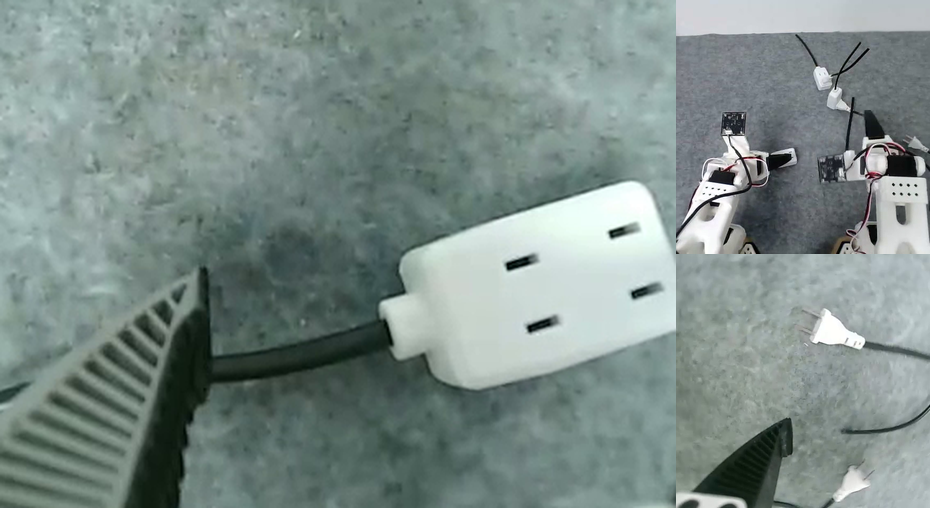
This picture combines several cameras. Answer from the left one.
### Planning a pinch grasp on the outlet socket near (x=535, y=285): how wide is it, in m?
0.030 meters

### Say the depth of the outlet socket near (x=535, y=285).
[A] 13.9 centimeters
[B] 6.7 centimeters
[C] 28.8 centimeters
A

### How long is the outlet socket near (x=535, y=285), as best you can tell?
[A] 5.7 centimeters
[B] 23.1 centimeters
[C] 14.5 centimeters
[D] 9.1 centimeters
A

